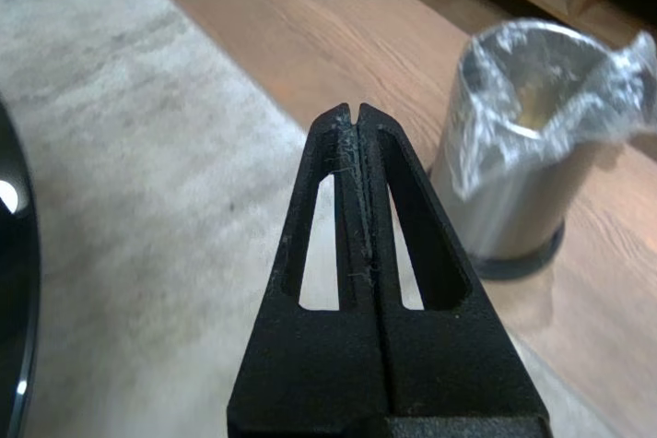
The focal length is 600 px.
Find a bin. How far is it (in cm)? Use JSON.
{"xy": [523, 158], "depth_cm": 59.5}
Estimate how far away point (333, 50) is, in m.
1.20
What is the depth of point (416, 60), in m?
1.18
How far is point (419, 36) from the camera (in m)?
1.23
